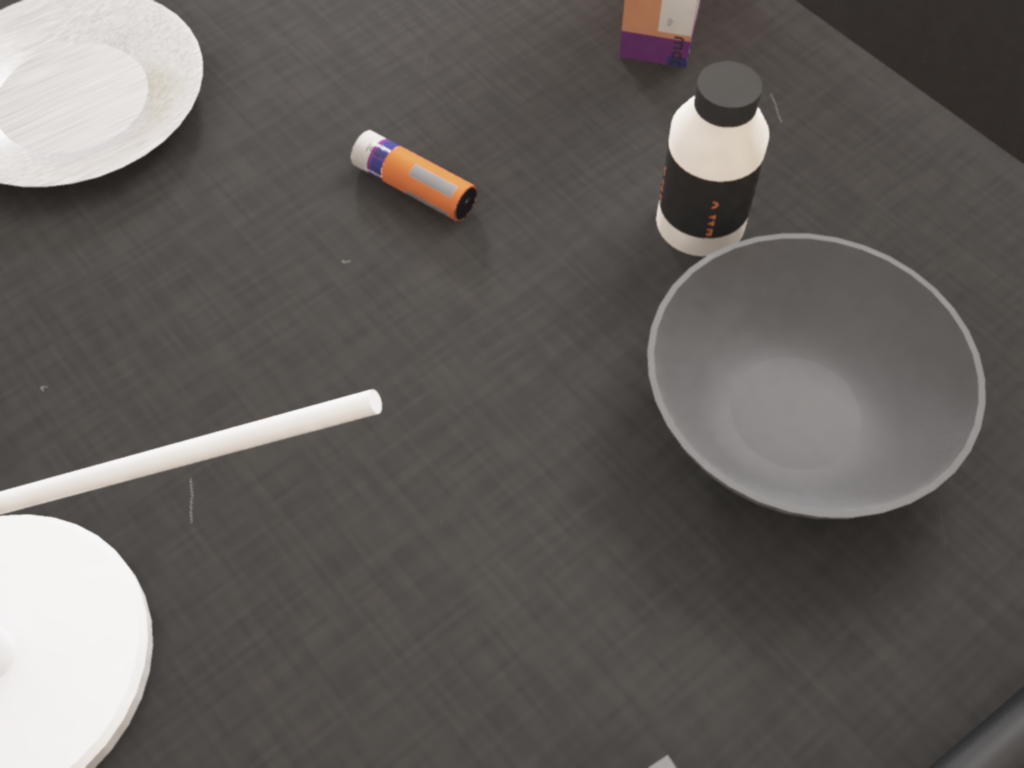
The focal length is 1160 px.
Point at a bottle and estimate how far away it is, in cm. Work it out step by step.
Location: (713, 161)
Edge pixels: (668, 147), (760, 170)
Apparent span = sqrt((760 - 668)^2 + (170 - 147)^2) = 95 px
True span ≈ 4.5 cm
Distance from the camera = focal length * true span / apparent span = 1160 * 4.5 / 95 = 54.9 cm
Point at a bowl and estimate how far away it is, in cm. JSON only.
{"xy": [816, 376], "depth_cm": 57.0}
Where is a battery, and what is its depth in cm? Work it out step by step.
Location: (414, 175)
Edge pixels: (355, 143), (471, 206)
Apparent span = sqrt((471 - 355)^2 + (206 - 143)^2) = 132 px
True span ≈ 7.4 cm
Distance from the camera = focal length * true span / apparent span = 1160 * 7.4 / 132 = 65.0 cm
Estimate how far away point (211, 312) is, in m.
0.596
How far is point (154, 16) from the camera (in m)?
0.689
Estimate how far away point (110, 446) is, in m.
0.556
